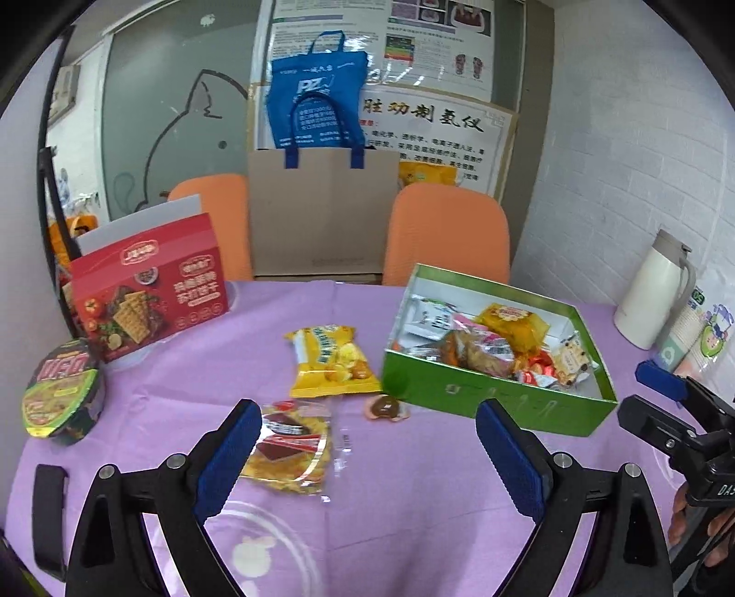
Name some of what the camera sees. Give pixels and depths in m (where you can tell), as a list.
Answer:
- purple tablecloth (414, 505): 0.206 m
- dark red label (290, 453): 0.207 m
- red cracker box (152, 299): 0.297 m
- round noodle bowl (62, 393)
- yellow snack bag (329, 361): 0.297 m
- green box (468, 395): 0.265 m

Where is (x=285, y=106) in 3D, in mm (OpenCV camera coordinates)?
(-241, -628, 621)

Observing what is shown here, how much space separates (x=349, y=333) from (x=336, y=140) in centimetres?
68.2

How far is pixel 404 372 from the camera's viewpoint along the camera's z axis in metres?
0.272

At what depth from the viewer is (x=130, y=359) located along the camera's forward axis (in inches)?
11.39

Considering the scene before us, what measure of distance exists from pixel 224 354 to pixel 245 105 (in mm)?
965

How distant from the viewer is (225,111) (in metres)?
0.733

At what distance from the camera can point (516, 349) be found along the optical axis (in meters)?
0.314

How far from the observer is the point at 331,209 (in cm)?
73.8

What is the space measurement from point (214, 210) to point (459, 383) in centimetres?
82.6

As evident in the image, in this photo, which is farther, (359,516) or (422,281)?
(422,281)

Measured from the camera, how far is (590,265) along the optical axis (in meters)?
0.661

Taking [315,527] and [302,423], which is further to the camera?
[302,423]

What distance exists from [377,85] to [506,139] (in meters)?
0.507

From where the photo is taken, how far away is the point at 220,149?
828 millimetres

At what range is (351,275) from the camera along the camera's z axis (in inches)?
33.65

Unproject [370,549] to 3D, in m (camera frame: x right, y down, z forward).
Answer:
(0.001, 0.180, 0.172)

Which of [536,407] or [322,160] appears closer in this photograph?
[536,407]
